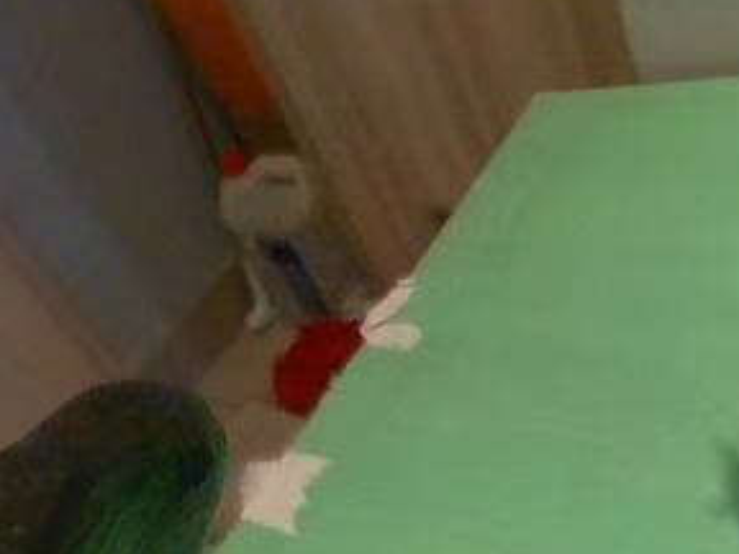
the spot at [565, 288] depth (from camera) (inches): 21.5
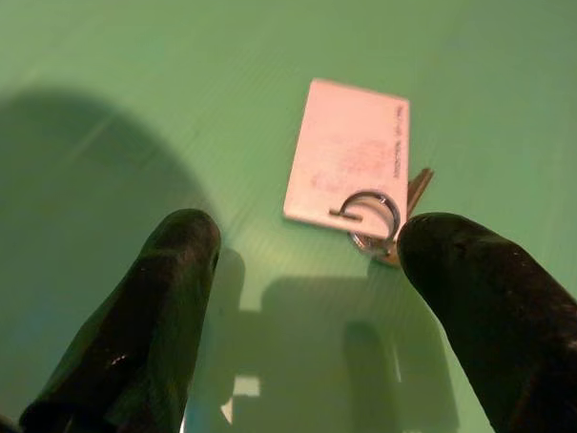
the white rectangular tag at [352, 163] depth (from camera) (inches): 6.5
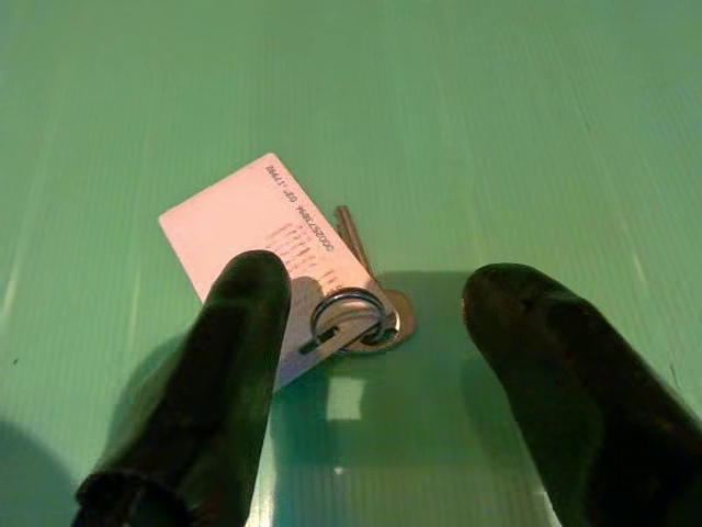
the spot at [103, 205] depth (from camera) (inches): 6.2
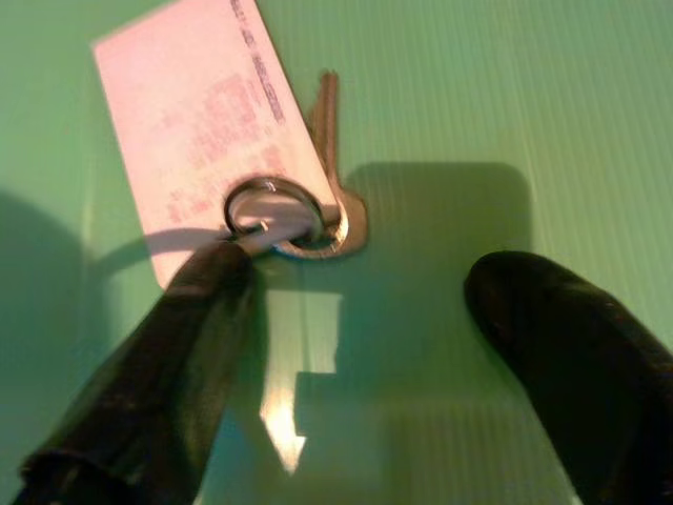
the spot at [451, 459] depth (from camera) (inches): 3.7
